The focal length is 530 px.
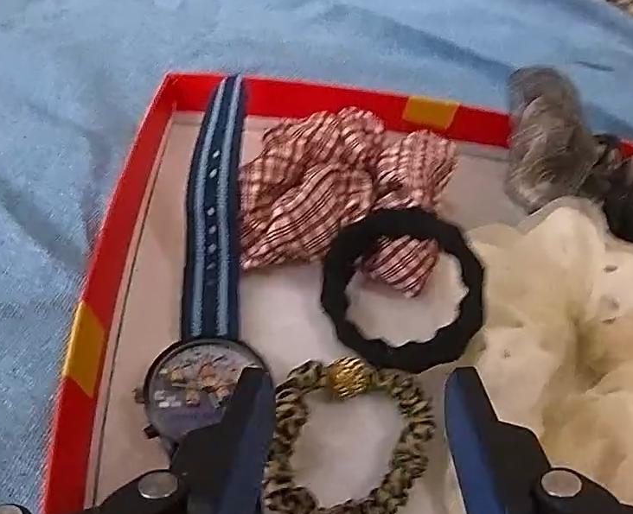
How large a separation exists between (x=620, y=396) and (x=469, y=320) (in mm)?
56

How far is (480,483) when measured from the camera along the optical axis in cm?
8.4

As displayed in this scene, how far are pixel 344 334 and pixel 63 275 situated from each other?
0.354ft

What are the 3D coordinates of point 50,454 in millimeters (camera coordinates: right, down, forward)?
(-70, 52, 120)

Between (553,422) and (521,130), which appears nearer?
(553,422)

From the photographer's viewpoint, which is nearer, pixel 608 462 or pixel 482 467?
pixel 482 467

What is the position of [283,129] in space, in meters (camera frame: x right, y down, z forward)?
(-0.013, -0.049, 0.202)

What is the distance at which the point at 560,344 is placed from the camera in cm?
15.4

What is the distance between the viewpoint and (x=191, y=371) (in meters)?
0.155

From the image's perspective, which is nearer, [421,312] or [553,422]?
[553,422]

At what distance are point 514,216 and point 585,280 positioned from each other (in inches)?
2.85

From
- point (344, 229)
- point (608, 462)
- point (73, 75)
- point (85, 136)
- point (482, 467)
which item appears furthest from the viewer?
point (73, 75)

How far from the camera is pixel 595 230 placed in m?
0.174

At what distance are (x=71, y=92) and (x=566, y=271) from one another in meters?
0.254

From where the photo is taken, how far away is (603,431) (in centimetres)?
13.6

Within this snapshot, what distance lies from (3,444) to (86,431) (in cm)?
3.5

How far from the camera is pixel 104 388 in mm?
156

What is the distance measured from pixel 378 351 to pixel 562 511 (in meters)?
0.105

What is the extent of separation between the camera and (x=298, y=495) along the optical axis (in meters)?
0.140

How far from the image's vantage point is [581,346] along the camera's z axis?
162mm

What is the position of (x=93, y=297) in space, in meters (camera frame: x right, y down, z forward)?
(-0.070, 0.013, 0.156)

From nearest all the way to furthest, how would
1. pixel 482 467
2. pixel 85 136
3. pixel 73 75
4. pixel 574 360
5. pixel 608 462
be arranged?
pixel 482 467 < pixel 608 462 < pixel 574 360 < pixel 85 136 < pixel 73 75

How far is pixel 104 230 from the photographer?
0.547ft
